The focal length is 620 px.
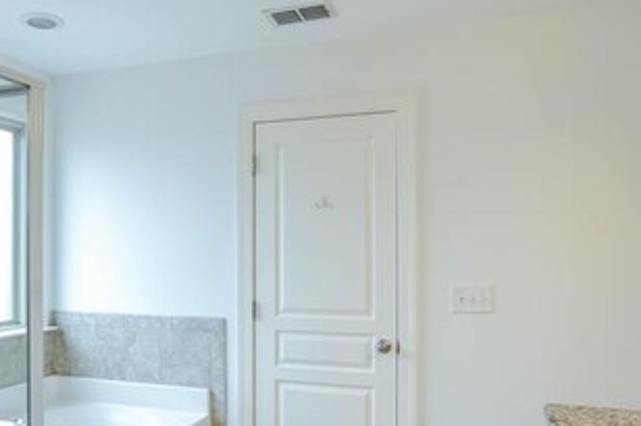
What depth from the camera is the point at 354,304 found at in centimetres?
304

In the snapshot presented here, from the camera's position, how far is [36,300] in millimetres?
1857

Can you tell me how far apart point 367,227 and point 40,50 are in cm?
191

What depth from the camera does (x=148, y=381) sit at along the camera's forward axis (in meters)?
3.21

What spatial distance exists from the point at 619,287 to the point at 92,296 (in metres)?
2.59

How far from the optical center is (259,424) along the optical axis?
122 inches

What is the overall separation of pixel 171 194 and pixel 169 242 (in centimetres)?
26

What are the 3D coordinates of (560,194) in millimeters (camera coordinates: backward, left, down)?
(-2911, -1010, -73)

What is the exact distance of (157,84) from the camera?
10.9 ft

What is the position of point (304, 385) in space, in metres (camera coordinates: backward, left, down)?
(-3.07, 0.09, 0.87)

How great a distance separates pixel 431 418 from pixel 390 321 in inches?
19.1

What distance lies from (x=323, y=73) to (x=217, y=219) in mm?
912

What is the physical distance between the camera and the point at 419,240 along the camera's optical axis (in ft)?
9.86

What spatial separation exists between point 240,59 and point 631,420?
7.65 feet

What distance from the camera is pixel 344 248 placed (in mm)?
3060

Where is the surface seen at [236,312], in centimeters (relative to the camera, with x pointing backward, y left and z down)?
(-316, 45, 52)

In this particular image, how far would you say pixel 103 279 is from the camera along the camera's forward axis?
3.35m

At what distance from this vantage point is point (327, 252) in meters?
3.08
